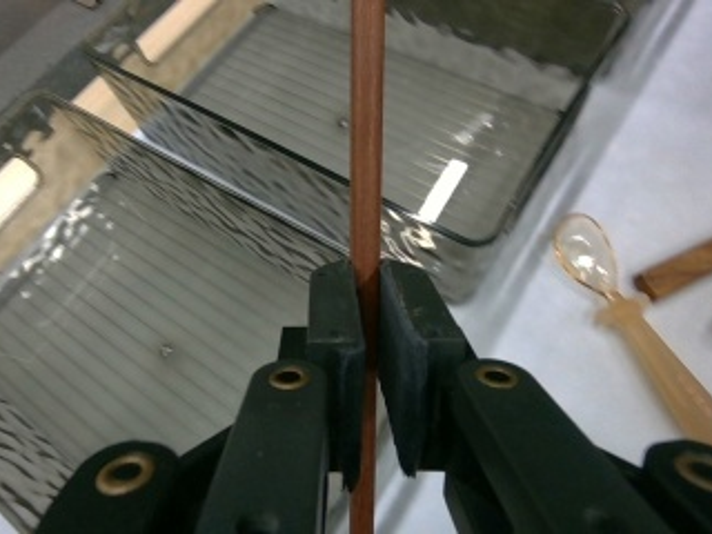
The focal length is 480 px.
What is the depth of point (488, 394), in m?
0.065
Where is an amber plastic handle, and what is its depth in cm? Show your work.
Pixel: (706, 423)
Opposite edges: (657, 390), (687, 367)
Apparent size = √((687 - 657)² + (390 - 367)²) = 38 px
True size ≈ 1.7 cm
Depth = focal length · true size / apparent size = 480 · 1.7 / 38 = 21.5 cm
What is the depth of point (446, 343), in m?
0.074
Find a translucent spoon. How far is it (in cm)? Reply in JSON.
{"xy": [581, 241], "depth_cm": 26.8}
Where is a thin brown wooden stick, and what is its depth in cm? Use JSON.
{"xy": [363, 225], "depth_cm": 9.2}
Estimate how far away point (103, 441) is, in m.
0.257
